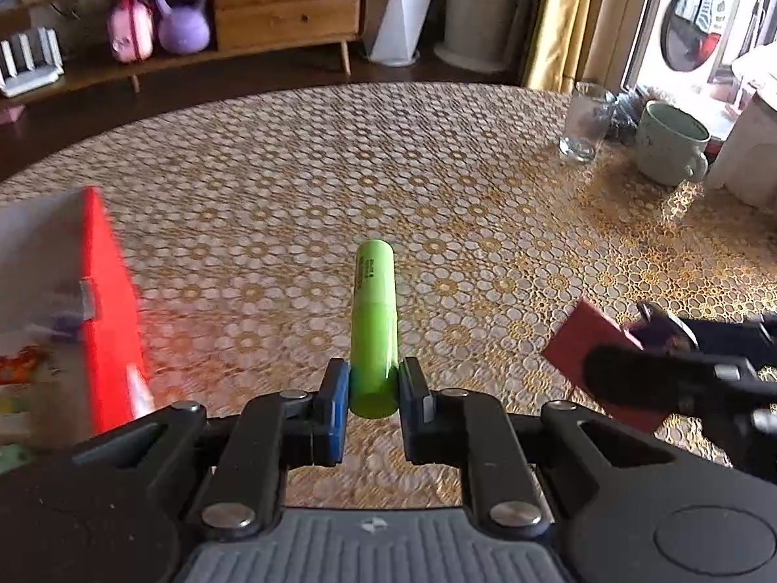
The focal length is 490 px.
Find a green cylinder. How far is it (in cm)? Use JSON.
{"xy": [373, 328], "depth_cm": 15.3}
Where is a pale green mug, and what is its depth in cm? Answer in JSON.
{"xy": [673, 144], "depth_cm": 46.0}
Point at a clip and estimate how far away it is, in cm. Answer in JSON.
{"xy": [663, 324], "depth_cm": 14.4}
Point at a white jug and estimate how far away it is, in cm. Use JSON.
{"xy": [762, 151], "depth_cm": 44.2}
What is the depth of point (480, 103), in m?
0.600
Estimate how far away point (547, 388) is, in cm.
31.3
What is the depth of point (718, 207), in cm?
48.6
